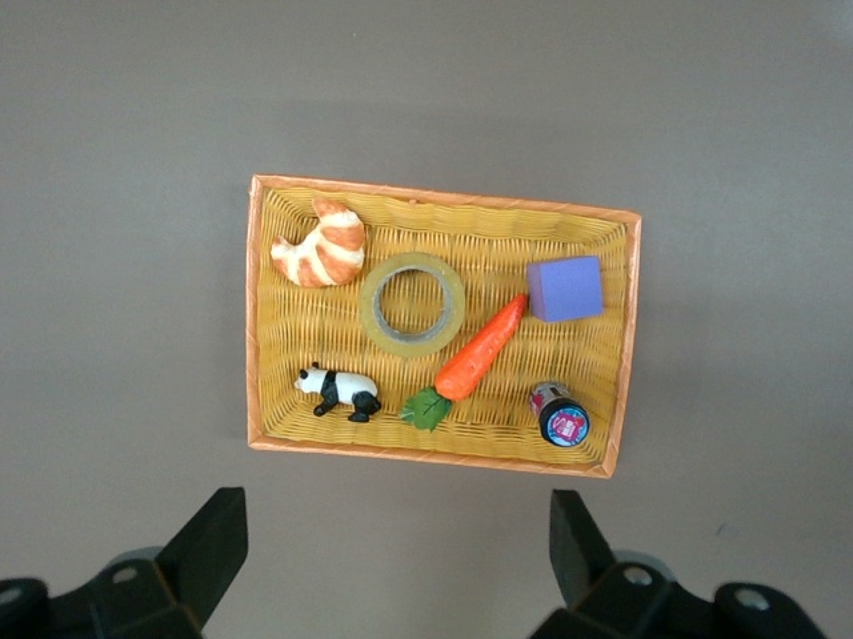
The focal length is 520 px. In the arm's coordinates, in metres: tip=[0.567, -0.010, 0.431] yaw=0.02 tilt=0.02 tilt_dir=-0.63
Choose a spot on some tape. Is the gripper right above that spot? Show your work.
Tape: pixel (407, 345)
Where the gripper would land: (415, 347)
Offset right in the image ≈ -0.008 m
Offset up in the image ≈ 0.002 m
Image right, in the arm's axes = (cos(yaw), sin(yaw)) = (cos(0.02), sin(0.02)) = (1.000, 0.020)
Image up, in the arm's axes = (-sin(yaw), cos(yaw)) = (-0.020, 1.000)
Move = offset right · image right + offset up · image up = -0.008 · (1.000, 0.020) + 0.002 · (-0.020, 1.000) = (-0.008, 0.002) m
New position = tip + move = (0.567, -0.010) + (-0.008, 0.002) = (0.559, -0.008) m
Distance to move = √((-0.008)² + 0.002²) = 0.008 m
Lined up (within 0.02 m)? 0.008 < 0.02, so yes
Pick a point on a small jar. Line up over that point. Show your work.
Small jar: pixel (564, 420)
Where the gripper would land: (415, 347)
Offset right in the image ≈ 0.148 m
Offset up in the image ≈ -0.071 m
Image right, in the arm's axes = (cos(yaw), sin(yaw)) = (cos(0.02), sin(0.02)) = (1.000, 0.020)
Image up, in the arm's axes = (-sin(yaw), cos(yaw)) = (-0.020, 1.000)
Move = offset right · image right + offset up · image up = 0.148 · (1.000, 0.020) + (-0.071) · (-0.020, 1.000) = (0.149, -0.068) m
New position = tip + move = (0.567, -0.010) + (0.149, -0.068) = (0.716, -0.078) m
Distance to move = √(0.149² + (-0.068)²) = 0.164 m
Lined up before moving (within 0.02 m)? 0.164 ≥ 0.02, so no
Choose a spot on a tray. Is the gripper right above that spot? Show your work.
Tray: pixel (487, 238)
Where the gripper would land: (415, 347)
Offset right in the image ≈ 0.082 m
Offset up in the image ≈ 0.114 m
Image right, in the arm's axes = (cos(yaw), sin(yaw)) = (cos(0.02), sin(0.02)) = (1.000, 0.020)
Image up, in the arm's axes = (-sin(yaw), cos(yaw)) = (-0.020, 1.000)
Move = offset right · image right + offset up · image up = 0.082 · (1.000, 0.020) + 0.114 · (-0.020, 1.000) = (0.080, 0.116) m
New position = tip + move = (0.567, -0.010) + (0.080, 0.116) = (0.647, 0.106) m
Distance to move = √(0.080² + 0.116²) = 0.141 m
Lined up (within 0.02 m)? 0.141 ≥ 0.02, so no
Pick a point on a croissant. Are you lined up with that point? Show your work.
Croissant: pixel (327, 258)
Where the gripper would land: (415, 347)
Offset right in the image ≈ -0.088 m
Offset up in the image ≈ 0.095 m
Image right, in the arm's axes = (cos(yaw), sin(yaw)) = (cos(0.02), sin(0.02)) = (1.000, 0.020)
Image up, in the arm's axes = (-sin(yaw), cos(yaw)) = (-0.020, 1.000)
Move = offset right · image right + offset up · image up = -0.088 · (1.000, 0.020) + 0.095 · (-0.020, 1.000) = (-0.090, 0.093) m
New position = tip + move = (0.567, -0.010) + (-0.090, 0.093) = (0.477, 0.083) m
Distance to move = √((-0.090)² + 0.093²) = 0.129 m
Lined up (within 0.02 m)? 0.129 ≥ 0.02, so no
